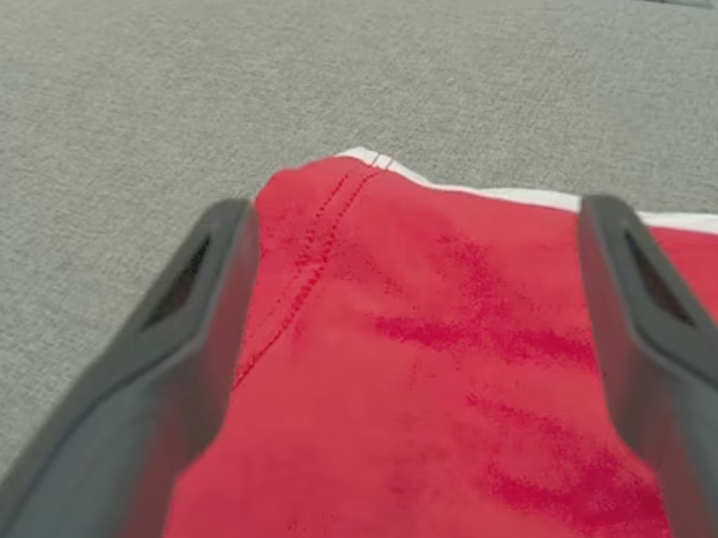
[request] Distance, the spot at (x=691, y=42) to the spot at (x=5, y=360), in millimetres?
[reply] 298 mm
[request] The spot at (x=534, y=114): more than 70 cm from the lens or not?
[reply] no
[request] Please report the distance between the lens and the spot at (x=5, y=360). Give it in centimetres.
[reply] 25 cm
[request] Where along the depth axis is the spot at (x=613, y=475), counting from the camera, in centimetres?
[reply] 16 cm
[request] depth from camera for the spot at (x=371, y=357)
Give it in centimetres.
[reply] 18 cm
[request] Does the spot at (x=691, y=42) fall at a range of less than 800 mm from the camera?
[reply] yes
